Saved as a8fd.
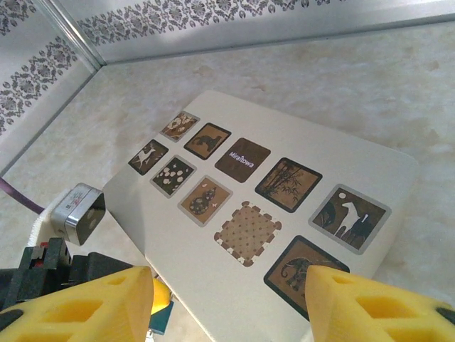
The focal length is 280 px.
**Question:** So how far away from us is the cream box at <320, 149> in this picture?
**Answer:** 8.7 in.

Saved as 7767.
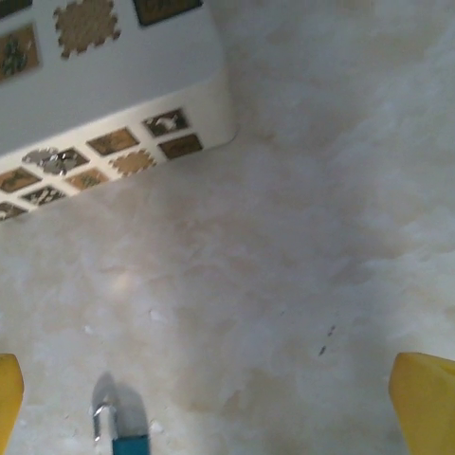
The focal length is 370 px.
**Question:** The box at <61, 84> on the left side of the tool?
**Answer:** Yes.

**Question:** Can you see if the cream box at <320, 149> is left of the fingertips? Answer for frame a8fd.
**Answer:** No.

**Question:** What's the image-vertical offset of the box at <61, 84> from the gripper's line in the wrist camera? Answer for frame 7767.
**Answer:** Up: 2.2 in.

